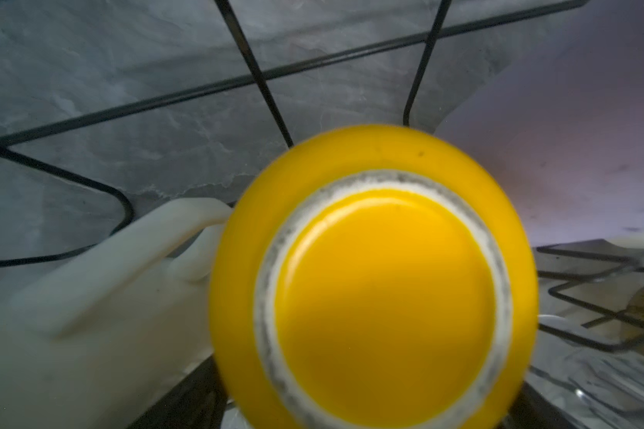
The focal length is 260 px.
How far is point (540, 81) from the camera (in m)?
0.077
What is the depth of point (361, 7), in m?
0.187
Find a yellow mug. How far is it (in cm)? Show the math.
Location: (351, 223)
Endpoints: (210, 286), (536, 286)
Apparent size = 536 - 210 = 326 px
True size ≈ 7.3 cm
Distance from the camera = focal length · true size / apparent size = 260 · 7.3 / 326 = 5.8 cm
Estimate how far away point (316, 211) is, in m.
0.053
